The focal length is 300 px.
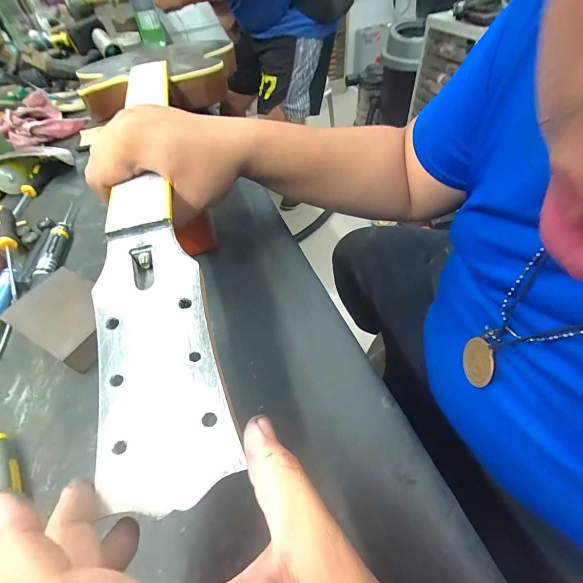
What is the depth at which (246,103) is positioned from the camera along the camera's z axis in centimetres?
122.8

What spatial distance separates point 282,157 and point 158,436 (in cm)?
25.9

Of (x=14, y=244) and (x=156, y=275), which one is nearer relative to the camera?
(x=156, y=275)

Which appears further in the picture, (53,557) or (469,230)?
(469,230)

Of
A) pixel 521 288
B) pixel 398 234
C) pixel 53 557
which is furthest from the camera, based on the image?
pixel 398 234

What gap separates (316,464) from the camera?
205 millimetres

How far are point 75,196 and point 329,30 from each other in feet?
4.270

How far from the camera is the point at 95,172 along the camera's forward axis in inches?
9.19

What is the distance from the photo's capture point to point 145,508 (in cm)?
14.3

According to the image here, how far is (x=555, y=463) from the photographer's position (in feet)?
0.658

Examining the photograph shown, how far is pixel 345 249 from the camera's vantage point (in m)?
0.712

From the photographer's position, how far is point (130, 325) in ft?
0.594

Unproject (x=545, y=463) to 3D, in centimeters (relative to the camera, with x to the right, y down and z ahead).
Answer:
(17.5, 11.9, 20.9)

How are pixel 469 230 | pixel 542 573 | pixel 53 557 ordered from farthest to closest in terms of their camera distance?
pixel 542 573 → pixel 469 230 → pixel 53 557

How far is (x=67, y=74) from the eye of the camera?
667 millimetres

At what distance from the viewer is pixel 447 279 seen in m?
0.369

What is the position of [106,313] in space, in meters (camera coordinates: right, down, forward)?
(-0.111, 0.013, 0.183)

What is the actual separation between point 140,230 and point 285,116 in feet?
4.073

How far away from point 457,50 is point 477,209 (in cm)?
124.2

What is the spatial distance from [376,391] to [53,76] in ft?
3.024

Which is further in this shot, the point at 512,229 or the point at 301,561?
the point at 512,229

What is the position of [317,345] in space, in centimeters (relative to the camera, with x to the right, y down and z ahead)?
(2.3, 4.8, 26.6)

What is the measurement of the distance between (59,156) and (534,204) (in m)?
0.594
